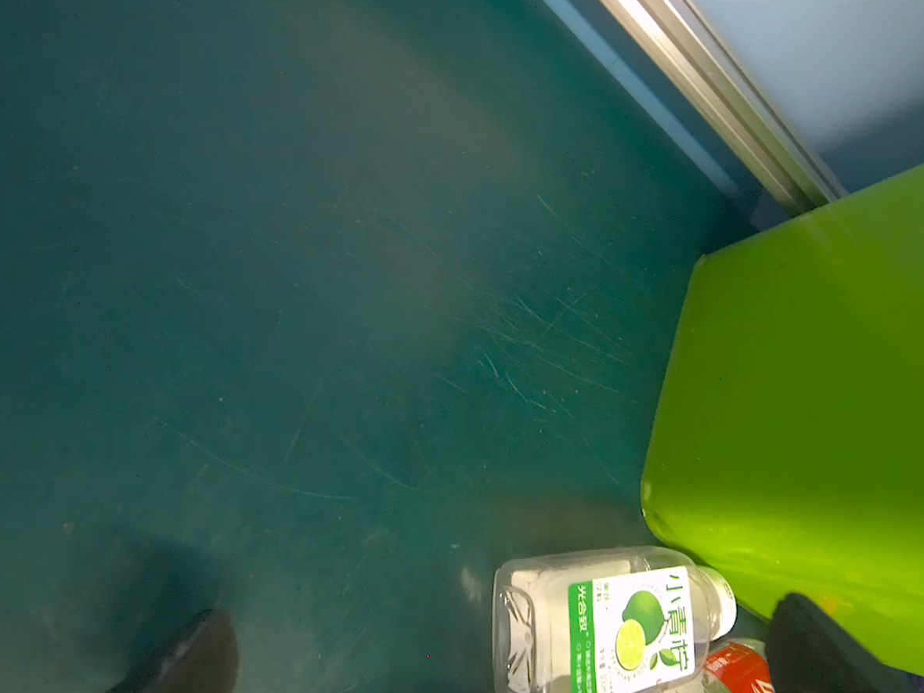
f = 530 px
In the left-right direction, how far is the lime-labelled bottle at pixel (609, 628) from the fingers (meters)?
Probably 0.058 meters to the right.
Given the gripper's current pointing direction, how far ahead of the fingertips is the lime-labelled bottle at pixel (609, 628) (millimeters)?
107 millimeters more.
